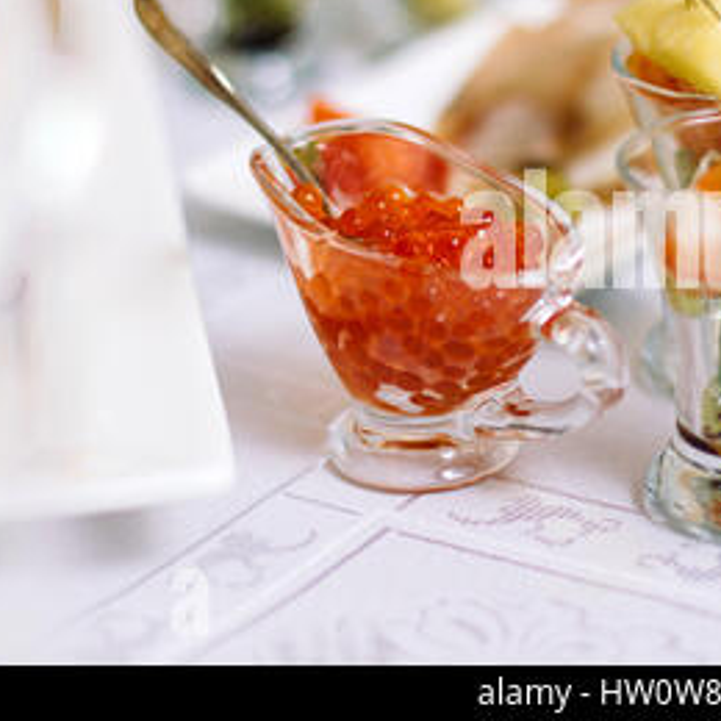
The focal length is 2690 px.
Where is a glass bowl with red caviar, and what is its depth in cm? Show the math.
Position in the image: (433, 303)
Endpoints: (328, 123), (517, 450)
Size in pixels = √((517 - 328)² + (450 - 123)²) = 378 px
Real size ≈ 7.6 cm
Depth = focal length · real size / size in pixels = 2690 · 7.6 / 378 = 54.1 cm
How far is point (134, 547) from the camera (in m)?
0.530
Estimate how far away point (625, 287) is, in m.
0.632
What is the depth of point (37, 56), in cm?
69.5
